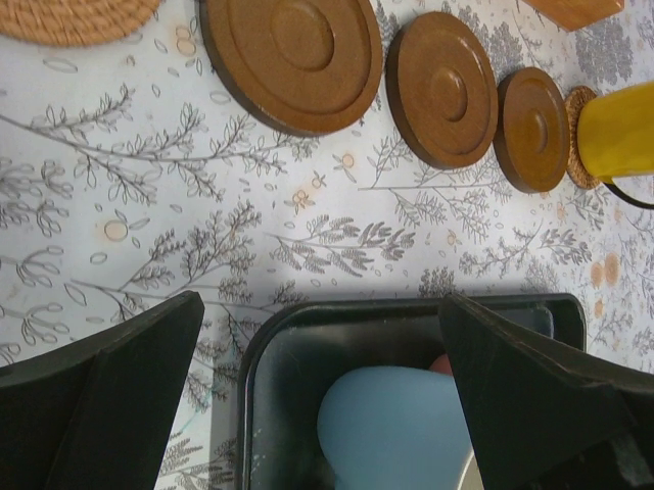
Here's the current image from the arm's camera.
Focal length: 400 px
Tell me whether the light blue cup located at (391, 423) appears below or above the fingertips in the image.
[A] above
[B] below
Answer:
B
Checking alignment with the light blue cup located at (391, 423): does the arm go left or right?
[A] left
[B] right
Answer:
B
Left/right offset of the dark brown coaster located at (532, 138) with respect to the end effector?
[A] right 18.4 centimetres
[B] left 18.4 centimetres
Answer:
A
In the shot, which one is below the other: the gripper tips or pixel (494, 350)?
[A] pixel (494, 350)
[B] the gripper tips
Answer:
A
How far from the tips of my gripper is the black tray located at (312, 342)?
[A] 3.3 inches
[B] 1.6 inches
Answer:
A
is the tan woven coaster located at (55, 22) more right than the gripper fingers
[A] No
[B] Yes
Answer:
A
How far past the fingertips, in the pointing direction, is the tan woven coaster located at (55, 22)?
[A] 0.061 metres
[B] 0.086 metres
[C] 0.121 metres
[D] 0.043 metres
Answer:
B
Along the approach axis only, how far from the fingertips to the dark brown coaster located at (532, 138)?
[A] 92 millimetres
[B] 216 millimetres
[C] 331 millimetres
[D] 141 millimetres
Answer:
B
